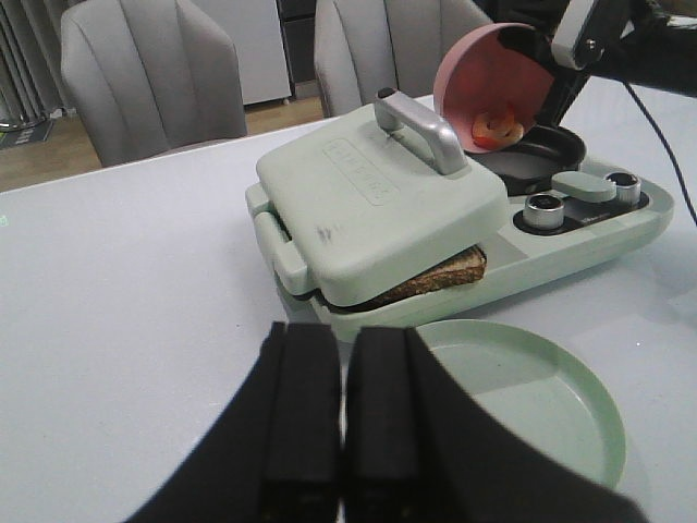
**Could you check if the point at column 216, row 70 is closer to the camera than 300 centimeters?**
yes

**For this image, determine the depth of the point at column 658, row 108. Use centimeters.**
82.3 centimeters

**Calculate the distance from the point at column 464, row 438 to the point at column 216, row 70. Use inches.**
66.8 inches

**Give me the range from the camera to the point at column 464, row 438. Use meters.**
0.074 meters

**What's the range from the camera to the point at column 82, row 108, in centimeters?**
146.9 centimeters

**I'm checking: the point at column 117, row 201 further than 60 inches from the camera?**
no

